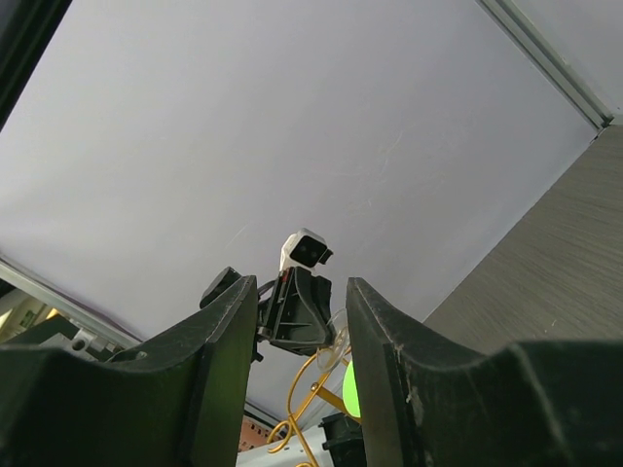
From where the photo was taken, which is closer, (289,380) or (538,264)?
(538,264)

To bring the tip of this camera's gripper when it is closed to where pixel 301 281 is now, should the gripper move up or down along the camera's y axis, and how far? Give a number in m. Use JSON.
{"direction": "down", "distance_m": 0.036}

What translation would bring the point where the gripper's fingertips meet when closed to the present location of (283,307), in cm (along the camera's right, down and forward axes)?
(-2.5, 6.7, 31.5)

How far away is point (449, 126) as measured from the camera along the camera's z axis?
0.787m

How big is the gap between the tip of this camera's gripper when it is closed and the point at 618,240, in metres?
0.648

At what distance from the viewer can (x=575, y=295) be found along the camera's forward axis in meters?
0.586

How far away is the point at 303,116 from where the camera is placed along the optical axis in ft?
2.500

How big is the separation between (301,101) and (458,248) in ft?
1.568

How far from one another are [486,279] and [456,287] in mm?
129

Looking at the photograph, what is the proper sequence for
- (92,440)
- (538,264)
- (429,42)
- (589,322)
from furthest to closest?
(429,42) > (538,264) > (589,322) > (92,440)

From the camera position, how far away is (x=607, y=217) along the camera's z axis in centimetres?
62.4

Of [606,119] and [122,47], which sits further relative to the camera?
[606,119]

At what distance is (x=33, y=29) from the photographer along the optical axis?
2.389 meters

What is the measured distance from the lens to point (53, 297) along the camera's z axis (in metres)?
0.822

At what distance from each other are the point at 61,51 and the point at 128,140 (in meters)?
0.190

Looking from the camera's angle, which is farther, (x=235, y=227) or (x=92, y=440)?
(x=235, y=227)

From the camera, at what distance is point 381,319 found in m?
0.097

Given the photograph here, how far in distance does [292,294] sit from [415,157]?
1.559 ft

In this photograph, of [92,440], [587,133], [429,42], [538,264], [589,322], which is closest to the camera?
[92,440]

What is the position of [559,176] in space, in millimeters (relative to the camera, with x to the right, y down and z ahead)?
(554, -135, 830)

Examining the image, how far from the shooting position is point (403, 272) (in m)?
0.881

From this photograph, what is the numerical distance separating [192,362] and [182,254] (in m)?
0.805

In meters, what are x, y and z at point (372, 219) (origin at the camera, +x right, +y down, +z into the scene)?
(0.144, -0.041, 0.838)

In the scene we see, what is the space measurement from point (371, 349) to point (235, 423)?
0.044m

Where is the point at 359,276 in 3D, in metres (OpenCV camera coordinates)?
(0.122, 0.089, 0.878)

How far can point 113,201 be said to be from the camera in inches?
31.07

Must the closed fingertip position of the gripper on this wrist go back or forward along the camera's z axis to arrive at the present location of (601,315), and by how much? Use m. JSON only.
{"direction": "forward", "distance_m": 0.386}
